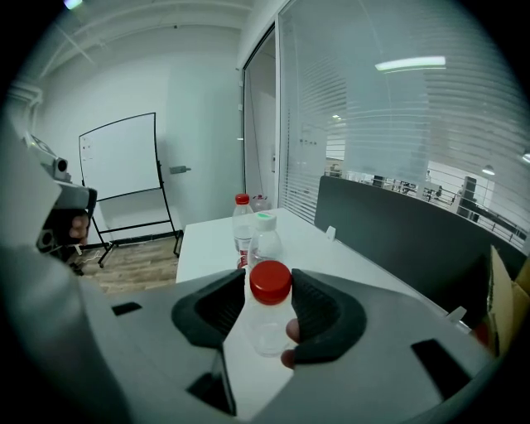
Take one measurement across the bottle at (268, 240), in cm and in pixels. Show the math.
Physical span ≈ 4.6 cm
Opposite edges: (251, 240), (280, 240)
Apparent span = 280 − 251 = 29 px
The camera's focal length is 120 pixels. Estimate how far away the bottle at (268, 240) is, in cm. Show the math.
Depth = focal length × physical span / apparent span = 120 × 4.6 / 29 = 19.0 cm
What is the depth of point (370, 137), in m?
0.329
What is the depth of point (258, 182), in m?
2.029
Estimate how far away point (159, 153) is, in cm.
112.1
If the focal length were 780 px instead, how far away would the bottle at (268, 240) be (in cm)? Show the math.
Depth = focal length × physical span / apparent span = 780 × 4.6 / 29 = 123.7 cm
